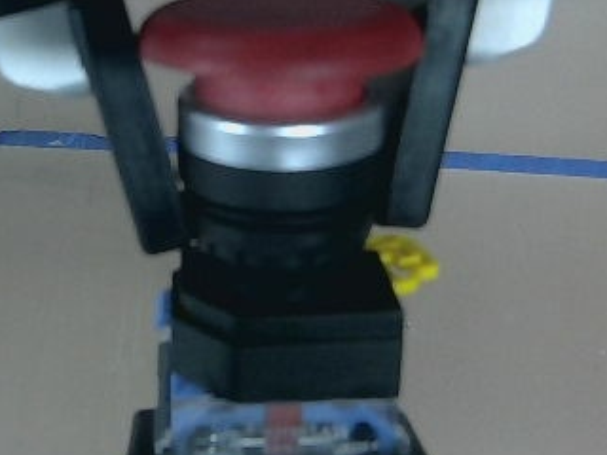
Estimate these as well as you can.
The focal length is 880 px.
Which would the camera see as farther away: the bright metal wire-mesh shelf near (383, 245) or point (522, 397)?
not in frame
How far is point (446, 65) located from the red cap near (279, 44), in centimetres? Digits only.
2.6
